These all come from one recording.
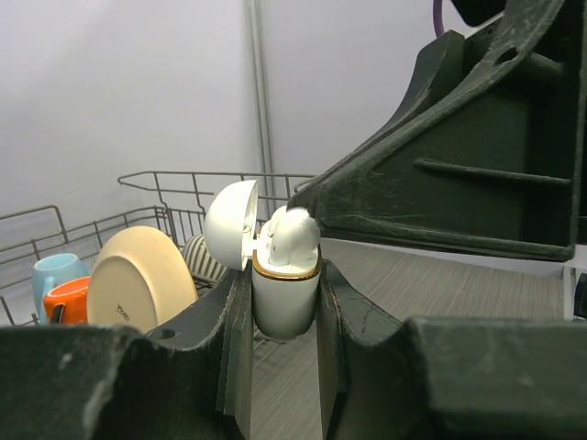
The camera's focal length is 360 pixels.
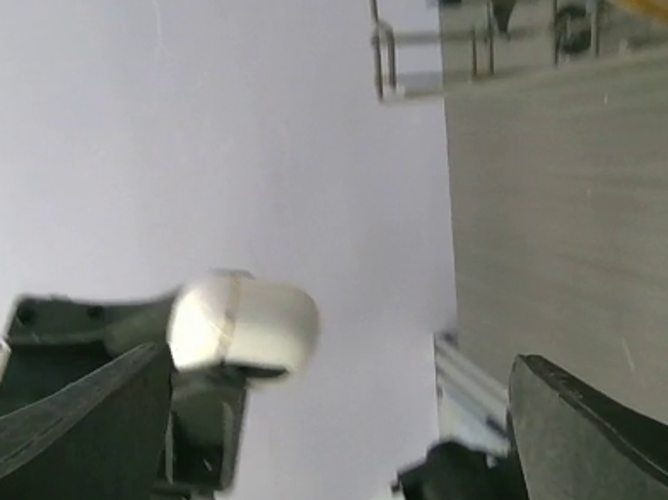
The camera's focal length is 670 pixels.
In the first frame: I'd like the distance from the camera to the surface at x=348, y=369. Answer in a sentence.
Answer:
It's 0.059 m away.
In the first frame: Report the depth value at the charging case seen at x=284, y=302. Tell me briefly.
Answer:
0.111 m.
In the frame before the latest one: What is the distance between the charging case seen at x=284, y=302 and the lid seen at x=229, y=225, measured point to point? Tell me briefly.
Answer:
Best guess: 0.029 m.
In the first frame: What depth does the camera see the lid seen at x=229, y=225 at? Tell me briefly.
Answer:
About 0.108 m from the camera.
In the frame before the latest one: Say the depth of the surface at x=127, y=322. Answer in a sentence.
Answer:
That's 0.381 m.
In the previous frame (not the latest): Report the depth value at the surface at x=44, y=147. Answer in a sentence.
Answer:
That's 0.607 m.
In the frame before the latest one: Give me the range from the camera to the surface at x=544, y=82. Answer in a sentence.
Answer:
It's about 0.116 m away.
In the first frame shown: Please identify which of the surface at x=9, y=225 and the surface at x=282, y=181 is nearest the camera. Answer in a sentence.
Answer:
The surface at x=9, y=225 is nearer the lens.
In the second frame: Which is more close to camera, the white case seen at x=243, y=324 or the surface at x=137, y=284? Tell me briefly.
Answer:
Should be the white case seen at x=243, y=324.
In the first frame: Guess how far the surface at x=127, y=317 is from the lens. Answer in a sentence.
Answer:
Its depth is about 0.382 m.
